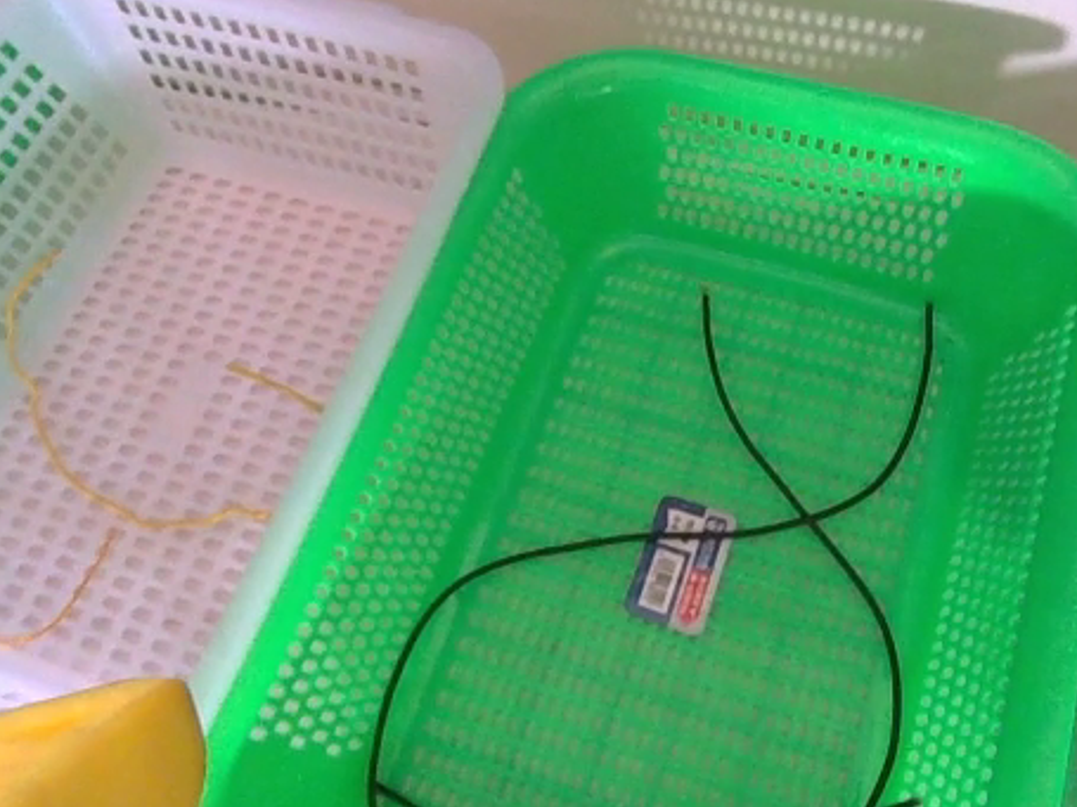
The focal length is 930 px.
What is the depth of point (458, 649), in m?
0.395
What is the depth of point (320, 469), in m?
0.325
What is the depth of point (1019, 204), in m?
0.373
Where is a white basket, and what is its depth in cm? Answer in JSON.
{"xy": [242, 152], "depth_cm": 49.9}
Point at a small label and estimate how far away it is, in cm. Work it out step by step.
Pixel: (678, 573)
Opposite edges: (661, 623), (700, 506)
Size in the image = √((700 − 661)² + (623 − 506)²) = 123 px
Real size ≈ 5.3 cm
Distance = focal length × real size / size in the image = 930 × 5.3 / 123 = 40.1 cm
